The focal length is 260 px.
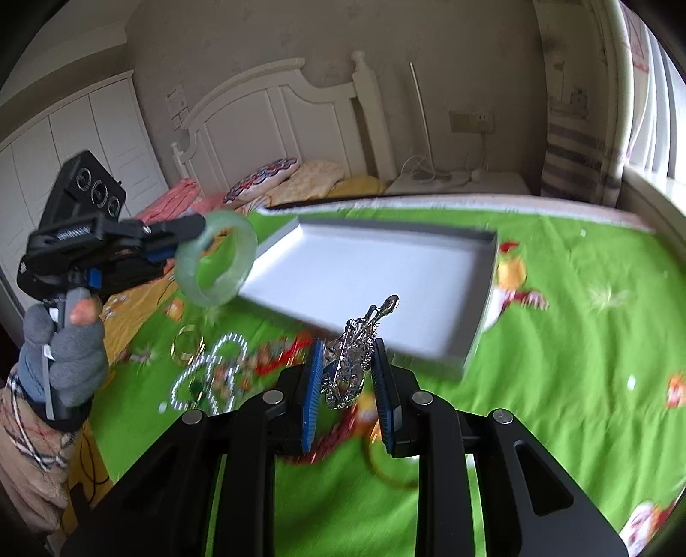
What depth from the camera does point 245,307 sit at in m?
0.284

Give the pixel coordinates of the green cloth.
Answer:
[579, 386]

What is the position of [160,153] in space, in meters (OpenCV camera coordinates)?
(-1.563, -1.101, 1.626)

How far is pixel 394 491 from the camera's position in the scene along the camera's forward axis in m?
0.119

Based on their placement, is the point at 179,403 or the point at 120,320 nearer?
the point at 179,403

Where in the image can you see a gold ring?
[187, 343]

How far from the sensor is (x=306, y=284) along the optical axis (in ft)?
0.987

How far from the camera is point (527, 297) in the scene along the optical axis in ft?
0.665

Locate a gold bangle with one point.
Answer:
(386, 463)

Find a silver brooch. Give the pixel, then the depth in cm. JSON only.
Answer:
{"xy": [354, 364], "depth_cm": 12.4}

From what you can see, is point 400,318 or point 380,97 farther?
point 380,97

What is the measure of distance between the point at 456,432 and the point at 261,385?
0.593 ft

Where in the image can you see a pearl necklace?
[213, 361]

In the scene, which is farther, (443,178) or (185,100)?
(185,100)

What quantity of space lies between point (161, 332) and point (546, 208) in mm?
598

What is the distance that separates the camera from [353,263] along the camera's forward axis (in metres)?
0.311

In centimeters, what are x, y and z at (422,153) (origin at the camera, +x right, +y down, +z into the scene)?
(31.6, -53.1, 95.7)

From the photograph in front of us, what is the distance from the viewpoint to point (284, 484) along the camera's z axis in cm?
13.5

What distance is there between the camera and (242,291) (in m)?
0.324

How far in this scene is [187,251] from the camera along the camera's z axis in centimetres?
15.9

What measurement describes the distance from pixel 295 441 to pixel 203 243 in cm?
14.9

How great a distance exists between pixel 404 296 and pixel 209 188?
71.26 inches
